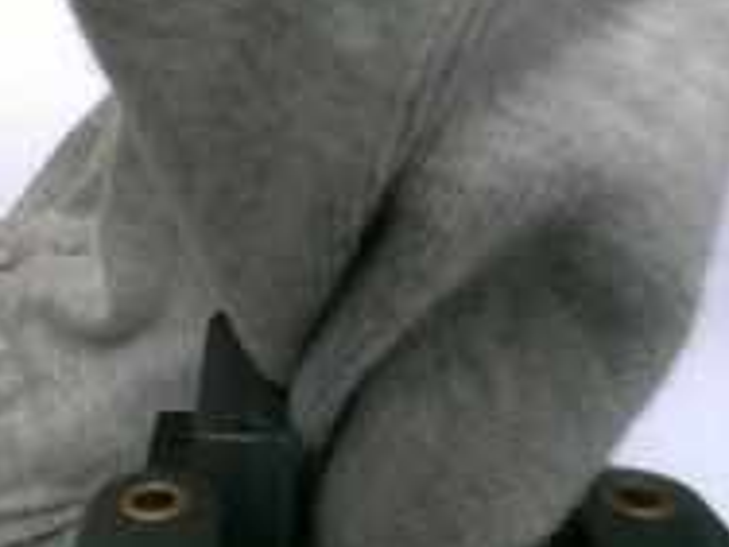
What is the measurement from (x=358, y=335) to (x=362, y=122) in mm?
20

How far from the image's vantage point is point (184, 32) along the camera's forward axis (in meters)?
0.072

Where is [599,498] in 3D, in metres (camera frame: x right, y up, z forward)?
(0.021, -0.020, 0.078)

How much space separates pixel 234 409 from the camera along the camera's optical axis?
0.270ft

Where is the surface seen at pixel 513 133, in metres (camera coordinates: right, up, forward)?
(0.011, 0.011, 0.067)

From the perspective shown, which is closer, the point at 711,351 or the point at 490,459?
the point at 490,459

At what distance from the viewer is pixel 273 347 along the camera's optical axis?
3.33 inches

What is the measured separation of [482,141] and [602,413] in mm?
25

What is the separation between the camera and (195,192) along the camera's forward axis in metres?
0.081

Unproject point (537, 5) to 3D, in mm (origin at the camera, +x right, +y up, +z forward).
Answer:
(12, 20, 65)

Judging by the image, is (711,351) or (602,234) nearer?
(602,234)

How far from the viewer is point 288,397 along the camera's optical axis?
0.086 meters

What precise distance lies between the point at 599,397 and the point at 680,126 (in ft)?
0.073

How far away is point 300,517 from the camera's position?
0.282 ft

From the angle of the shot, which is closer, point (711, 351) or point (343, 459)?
point (343, 459)

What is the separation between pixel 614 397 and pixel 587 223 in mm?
15

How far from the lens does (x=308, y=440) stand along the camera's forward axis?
0.083 m

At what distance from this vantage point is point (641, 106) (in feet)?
0.220

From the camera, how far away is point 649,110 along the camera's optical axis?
0.220ft

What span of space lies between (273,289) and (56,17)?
396 millimetres
